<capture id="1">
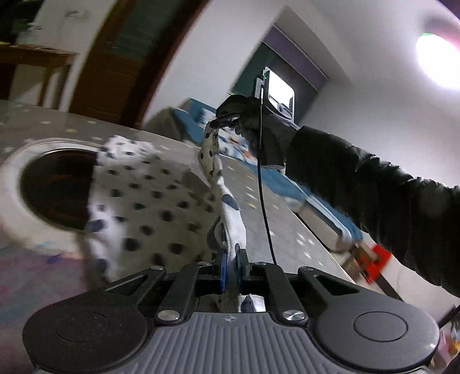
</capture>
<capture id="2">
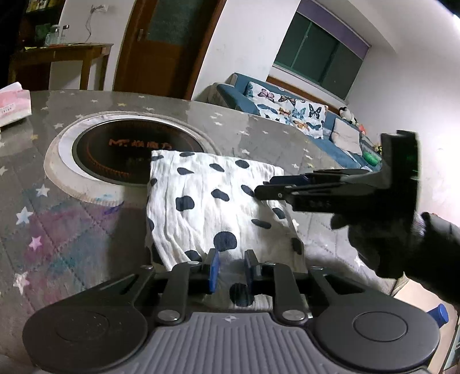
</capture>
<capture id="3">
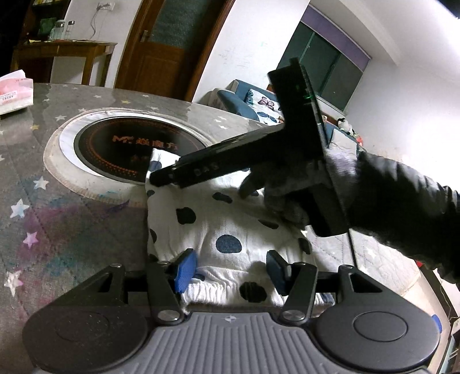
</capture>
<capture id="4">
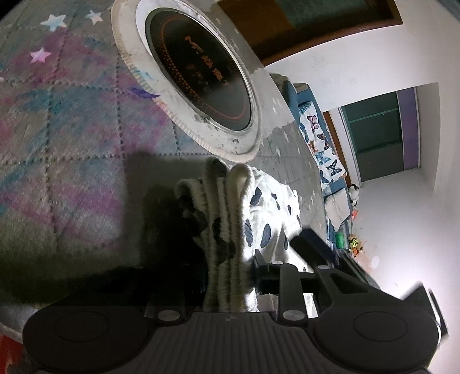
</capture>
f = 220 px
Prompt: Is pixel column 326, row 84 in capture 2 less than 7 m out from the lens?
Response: yep

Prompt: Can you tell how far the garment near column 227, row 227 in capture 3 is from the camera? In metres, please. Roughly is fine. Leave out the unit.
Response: 0.2

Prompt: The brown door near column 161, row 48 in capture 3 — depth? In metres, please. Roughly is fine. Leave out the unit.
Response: 1.8

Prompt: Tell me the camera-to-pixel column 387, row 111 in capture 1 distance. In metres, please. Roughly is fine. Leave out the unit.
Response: 2.5

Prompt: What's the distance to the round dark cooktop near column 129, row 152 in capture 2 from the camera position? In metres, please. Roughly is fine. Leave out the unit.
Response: 0.3

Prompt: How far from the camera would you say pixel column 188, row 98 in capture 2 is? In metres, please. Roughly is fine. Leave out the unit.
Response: 2.1

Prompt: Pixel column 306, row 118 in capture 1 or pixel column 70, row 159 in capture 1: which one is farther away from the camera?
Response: pixel column 306, row 118 in capture 1

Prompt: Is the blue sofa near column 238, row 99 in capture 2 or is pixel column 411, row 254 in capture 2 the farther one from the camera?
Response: blue sofa near column 238, row 99 in capture 2

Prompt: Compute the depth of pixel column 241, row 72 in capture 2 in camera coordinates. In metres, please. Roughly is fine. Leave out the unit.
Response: 2.1

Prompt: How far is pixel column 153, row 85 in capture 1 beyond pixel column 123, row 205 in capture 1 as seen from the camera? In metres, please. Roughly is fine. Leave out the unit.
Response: 1.6

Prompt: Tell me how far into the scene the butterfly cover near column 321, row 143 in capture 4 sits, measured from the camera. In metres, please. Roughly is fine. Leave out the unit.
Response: 2.2

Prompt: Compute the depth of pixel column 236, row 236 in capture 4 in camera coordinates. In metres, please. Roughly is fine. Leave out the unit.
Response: 0.1

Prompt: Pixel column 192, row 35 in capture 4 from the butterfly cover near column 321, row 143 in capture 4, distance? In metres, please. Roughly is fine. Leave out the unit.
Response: 2.3

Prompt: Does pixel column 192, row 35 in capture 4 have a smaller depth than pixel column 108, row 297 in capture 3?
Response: nope

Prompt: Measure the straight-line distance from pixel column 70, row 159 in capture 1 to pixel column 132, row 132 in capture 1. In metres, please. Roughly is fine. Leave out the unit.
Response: 0.3

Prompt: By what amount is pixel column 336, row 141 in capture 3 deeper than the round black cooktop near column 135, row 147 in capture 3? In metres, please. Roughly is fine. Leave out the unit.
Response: 2.4

